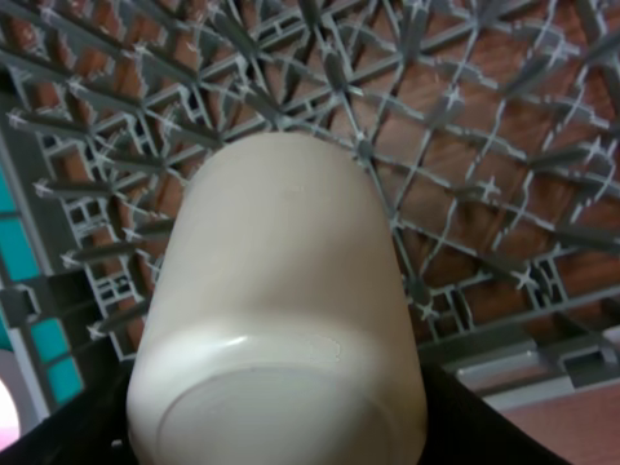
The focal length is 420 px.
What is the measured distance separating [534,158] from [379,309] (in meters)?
0.260

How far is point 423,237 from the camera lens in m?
0.317

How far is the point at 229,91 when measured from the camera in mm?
323

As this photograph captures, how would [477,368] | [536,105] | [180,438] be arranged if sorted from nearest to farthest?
[180,438] < [477,368] < [536,105]

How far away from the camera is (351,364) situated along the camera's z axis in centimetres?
7.2

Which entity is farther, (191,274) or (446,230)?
(446,230)

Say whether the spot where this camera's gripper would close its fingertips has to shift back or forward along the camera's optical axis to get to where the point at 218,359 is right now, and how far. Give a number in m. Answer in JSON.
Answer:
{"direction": "back", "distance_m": 0.025}

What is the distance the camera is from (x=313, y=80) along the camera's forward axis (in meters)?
0.315

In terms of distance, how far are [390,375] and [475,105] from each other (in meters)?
0.276

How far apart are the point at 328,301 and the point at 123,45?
0.345 m

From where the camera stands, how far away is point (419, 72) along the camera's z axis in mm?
306

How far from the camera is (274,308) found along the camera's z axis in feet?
0.243

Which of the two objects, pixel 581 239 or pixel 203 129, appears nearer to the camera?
pixel 581 239

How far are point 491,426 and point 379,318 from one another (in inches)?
1.00

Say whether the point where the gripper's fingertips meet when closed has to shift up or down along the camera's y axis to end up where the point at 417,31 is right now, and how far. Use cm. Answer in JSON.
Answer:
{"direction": "up", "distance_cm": 15.6}

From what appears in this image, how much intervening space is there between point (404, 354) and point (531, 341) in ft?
0.741

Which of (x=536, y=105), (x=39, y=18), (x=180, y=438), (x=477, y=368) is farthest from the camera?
(x=39, y=18)

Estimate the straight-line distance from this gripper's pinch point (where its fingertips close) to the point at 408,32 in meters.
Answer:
0.237

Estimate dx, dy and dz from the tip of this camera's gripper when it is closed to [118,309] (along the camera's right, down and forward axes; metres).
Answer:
(-0.164, 0.035, 0.268)

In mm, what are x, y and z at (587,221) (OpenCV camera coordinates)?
(188, -8, 300)

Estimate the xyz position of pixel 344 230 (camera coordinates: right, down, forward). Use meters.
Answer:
(0.008, 0.000, 0.096)

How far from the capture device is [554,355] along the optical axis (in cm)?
25.1

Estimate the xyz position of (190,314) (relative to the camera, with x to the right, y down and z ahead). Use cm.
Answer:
(-2.2, 1.5, 7.6)

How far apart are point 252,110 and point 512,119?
0.610 feet

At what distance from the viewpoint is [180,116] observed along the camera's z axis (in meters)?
0.328

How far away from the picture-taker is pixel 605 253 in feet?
0.982
